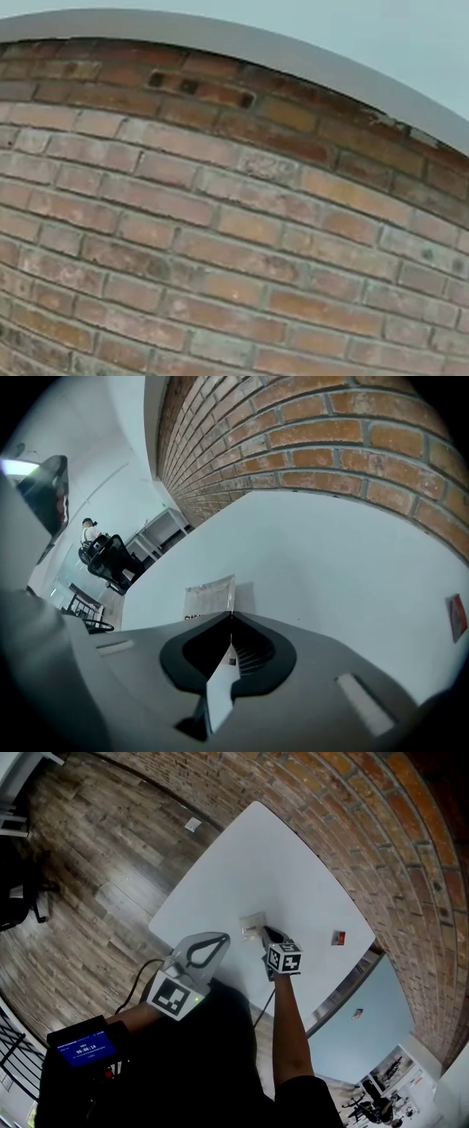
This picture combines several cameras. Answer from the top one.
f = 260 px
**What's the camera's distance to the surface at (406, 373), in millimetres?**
364 mm.

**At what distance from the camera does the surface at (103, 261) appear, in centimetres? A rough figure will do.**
52 cm.

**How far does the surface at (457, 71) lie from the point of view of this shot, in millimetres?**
381 mm.

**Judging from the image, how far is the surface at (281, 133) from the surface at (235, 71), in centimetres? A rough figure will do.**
16 cm.

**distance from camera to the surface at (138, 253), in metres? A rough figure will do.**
0.51 m.

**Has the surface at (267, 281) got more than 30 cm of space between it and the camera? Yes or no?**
Yes.

